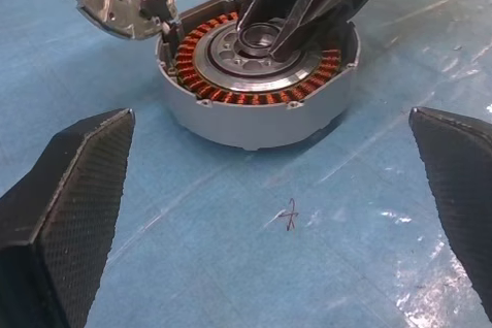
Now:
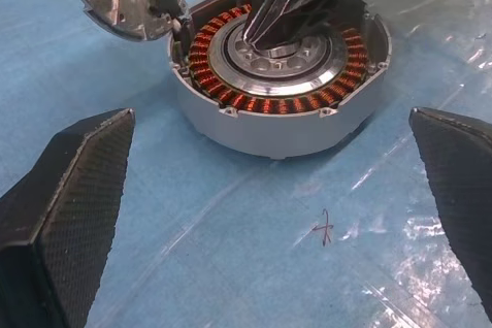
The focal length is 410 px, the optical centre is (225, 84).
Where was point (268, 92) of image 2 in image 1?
[244, 88]
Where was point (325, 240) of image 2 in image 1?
[289, 226]
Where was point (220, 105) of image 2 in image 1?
[197, 97]
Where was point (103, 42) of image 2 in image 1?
[102, 44]
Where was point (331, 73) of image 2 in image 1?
[304, 73]
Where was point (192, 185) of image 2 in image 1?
[172, 173]
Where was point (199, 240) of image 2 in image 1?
[173, 222]
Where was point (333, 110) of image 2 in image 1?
[300, 104]
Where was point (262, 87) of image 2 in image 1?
[239, 83]
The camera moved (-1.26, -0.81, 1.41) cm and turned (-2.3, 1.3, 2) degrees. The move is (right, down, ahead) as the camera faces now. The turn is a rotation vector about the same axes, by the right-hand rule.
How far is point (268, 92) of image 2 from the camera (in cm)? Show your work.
In image 1: (244, 88)
Lens distortion: small
Without the rotation = (244, 88) rotated by (2.3, -1.3, -2) degrees = (235, 71)
Parallax in x = 235 - 268 = -33 px
Pixels from centre = 235 - 225 = 10 px
Depth = (focal length * move right - pixels from centre * move ahead) / parallax = (410 * (-1.26) - 10 * 1.41) / (-33) = (-516.6 - 14.1) / (-33) = -530.7 / (-33) = 16.1 cm
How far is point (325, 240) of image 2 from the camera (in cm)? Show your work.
In image 1: (289, 226)
Lens distortion: small
Without the rotation = (289, 226) rotated by (2.3, -1.3, -2) degrees = (283, 205)
Parallax in x = 283 - 325 = -42 px
Pixels from centre = 283 - 225 = 58 px
Depth = (focal length * move right - pixels from centre * move ahead) / parallax = (410 * (-1.26) - 58 * 1.41) / (-42) = (-516.6 - 81.78) / (-42) = -598.38 / (-42) = 14.2 cm
